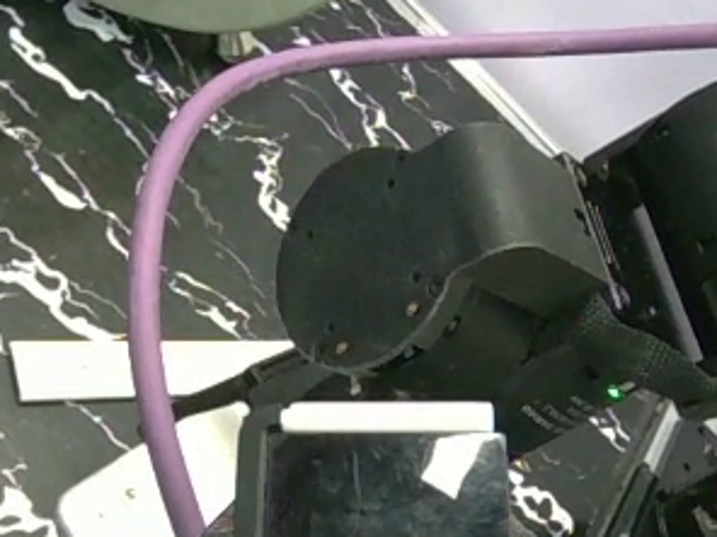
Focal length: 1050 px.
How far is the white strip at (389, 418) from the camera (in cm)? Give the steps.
Physical span ~ 1.8 cm
Endpoints: (282, 418), (492, 418)
Span in pixels = 492 - 282 = 210 px
Distance from the camera = focal length * physical span / span in pixels = 1050 * 1.8 / 210 = 9.0 cm
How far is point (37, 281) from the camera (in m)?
0.491
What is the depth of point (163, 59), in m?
0.606
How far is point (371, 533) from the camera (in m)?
0.087
